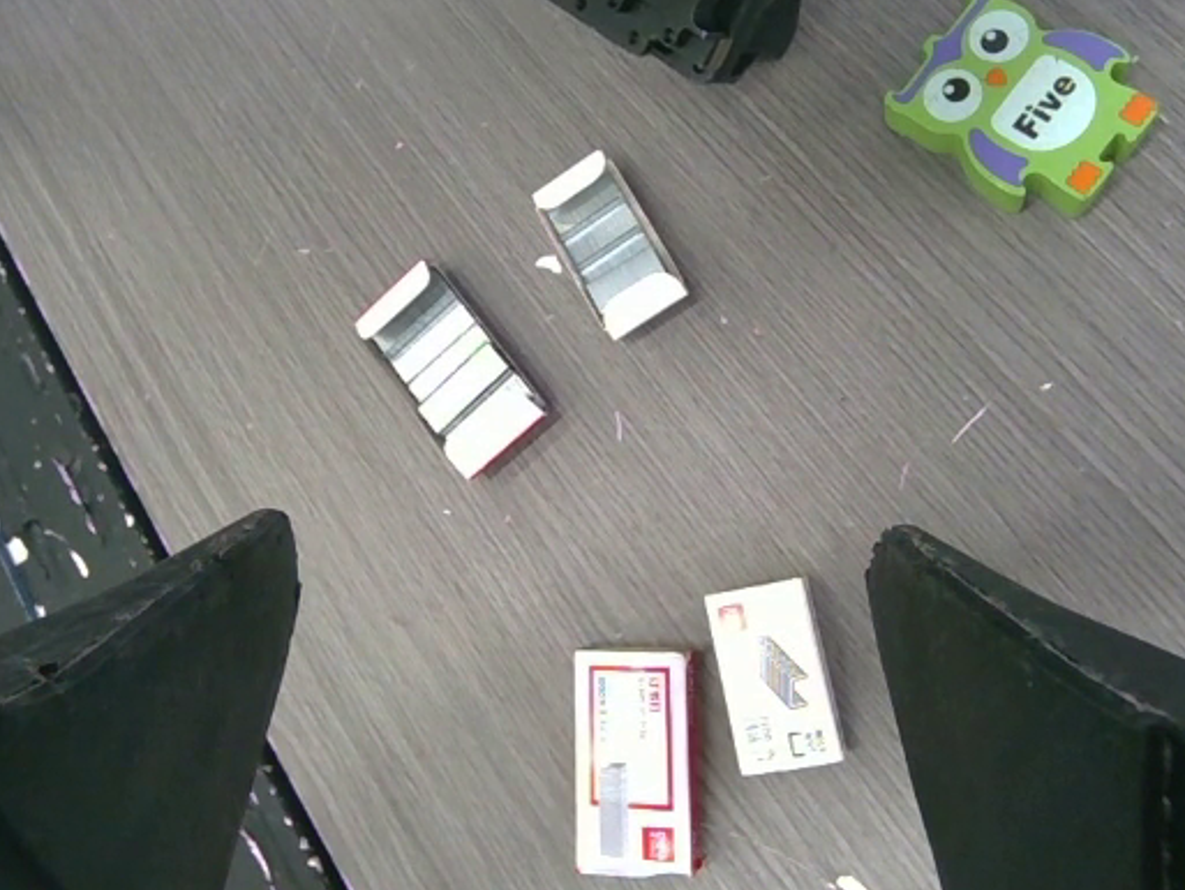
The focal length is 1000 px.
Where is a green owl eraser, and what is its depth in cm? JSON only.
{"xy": [1019, 100], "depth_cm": 30.6}
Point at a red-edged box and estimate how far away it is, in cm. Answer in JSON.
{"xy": [631, 683], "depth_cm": 31.9}
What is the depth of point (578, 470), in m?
0.349
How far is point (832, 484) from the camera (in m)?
0.322
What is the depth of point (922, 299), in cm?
32.1
